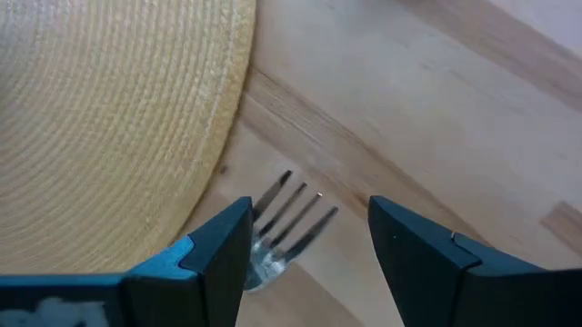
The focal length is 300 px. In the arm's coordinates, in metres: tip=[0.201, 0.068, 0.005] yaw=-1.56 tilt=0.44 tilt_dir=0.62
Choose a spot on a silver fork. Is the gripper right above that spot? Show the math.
Silver fork: at (263, 266)
Going straight down, the gripper lands at: (325, 205)
Gap right in the picture ≈ -0.027 m
Gap up in the picture ≈ -0.029 m
Picture right, in the arm's axes = (cos(yaw), sin(yaw)) = (cos(-1.56), sin(-1.56)) = (0.011, -1.000)
Picture up, in the arm's axes = (-sin(yaw), cos(yaw)) = (1.000, 0.011)
Move = gap right × picture right + gap up × picture up = -0.027 × (0.011, -1.000) + (-0.029) × (1.000, 0.011) = (-0.029, 0.027) m
New position = tip + move = (0.201, 0.068) + (-0.029, 0.027) = (0.172, 0.095) m
Length of the move = √((-0.029)² + 0.027²) = 0.040 m
Lined up (within 0.02 m)? 0.040 ≥ 0.02, so no
